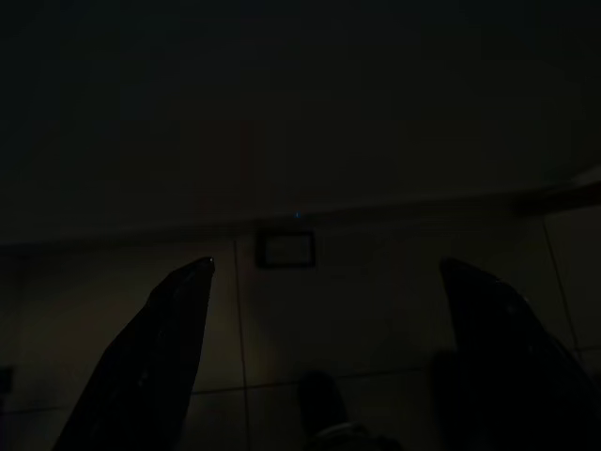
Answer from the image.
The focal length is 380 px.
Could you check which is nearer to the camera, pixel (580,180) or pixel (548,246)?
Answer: pixel (580,180)
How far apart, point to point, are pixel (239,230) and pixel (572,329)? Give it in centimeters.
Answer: 59.7
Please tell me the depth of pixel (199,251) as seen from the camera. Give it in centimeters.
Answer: 68.1
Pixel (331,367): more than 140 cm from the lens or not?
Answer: nope
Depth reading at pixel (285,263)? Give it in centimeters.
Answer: 67.2
